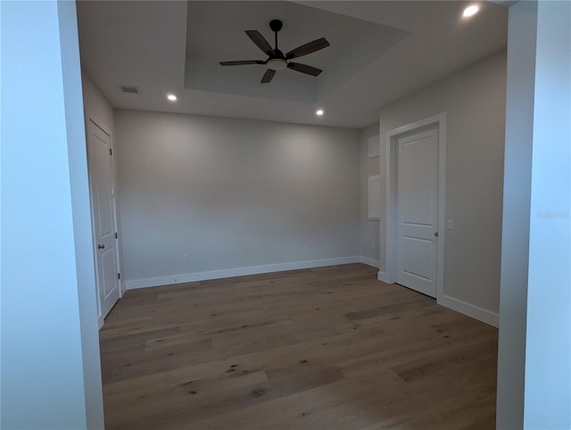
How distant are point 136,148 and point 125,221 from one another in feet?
3.83

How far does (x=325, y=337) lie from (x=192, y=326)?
146 centimetres

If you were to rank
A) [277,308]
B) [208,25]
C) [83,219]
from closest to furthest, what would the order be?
1. [83,219]
2. [208,25]
3. [277,308]

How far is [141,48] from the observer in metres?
2.38

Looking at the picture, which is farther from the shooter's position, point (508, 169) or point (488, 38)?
point (488, 38)

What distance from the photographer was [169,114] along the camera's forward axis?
4164 millimetres

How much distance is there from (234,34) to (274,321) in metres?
3.27

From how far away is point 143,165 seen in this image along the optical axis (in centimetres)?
407

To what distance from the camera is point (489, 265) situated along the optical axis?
9.13 feet

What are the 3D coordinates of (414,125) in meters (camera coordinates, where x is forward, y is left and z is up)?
(3.59, -1.81, 1.26)

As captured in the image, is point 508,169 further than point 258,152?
No

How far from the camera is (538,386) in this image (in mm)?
1216

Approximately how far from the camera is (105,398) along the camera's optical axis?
1788 mm

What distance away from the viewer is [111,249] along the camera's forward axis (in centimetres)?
349

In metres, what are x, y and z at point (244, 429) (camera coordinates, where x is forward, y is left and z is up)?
(1.54, 0.25, -1.29)

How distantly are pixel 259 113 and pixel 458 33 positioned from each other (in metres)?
2.85

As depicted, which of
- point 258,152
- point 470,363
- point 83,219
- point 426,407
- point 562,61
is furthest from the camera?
point 258,152

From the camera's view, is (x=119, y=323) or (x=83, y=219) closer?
(x=83, y=219)

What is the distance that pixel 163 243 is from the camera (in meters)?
4.23

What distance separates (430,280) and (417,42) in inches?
113

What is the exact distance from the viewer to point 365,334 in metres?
2.59

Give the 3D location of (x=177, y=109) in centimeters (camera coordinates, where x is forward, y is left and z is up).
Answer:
(400, 170, 165)

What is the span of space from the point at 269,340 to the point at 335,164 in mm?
3775
